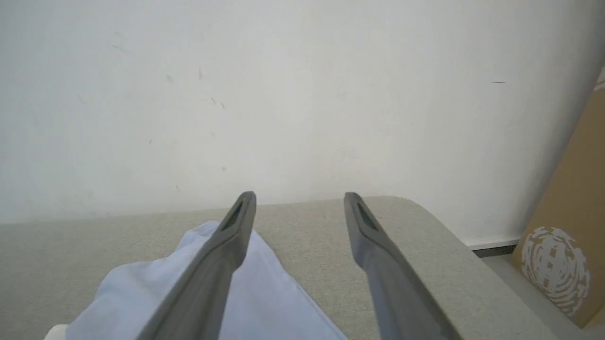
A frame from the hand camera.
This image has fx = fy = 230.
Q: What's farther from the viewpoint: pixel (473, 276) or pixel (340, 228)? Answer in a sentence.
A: The farther one is pixel (340, 228).
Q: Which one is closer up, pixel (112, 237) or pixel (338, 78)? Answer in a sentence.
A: Pixel (112, 237) is the nearer one.
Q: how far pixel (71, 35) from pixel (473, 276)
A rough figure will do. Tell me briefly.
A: About 0.81 m, straight-line.
